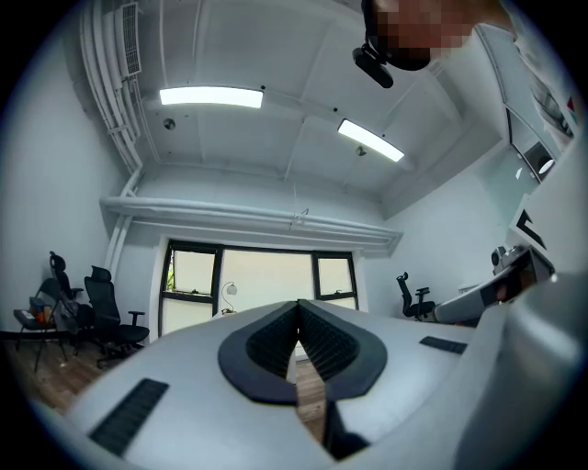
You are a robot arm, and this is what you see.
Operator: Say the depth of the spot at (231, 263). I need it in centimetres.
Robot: 215.8
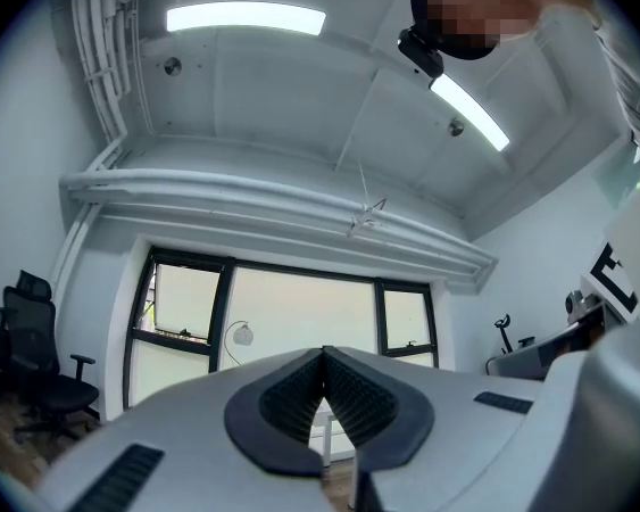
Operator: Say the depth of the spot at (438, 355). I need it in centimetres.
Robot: 179.1
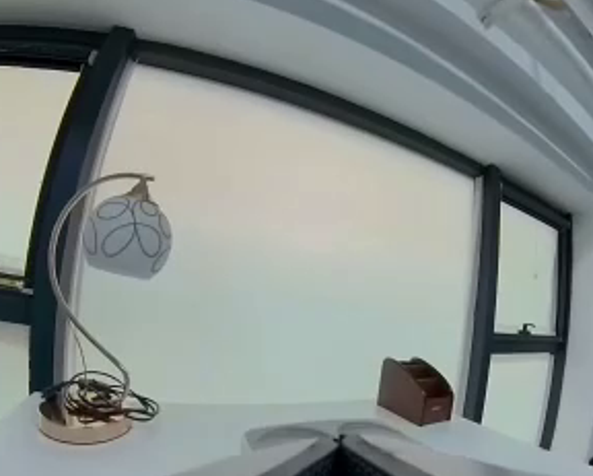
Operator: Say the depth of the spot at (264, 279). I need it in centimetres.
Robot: 101.6
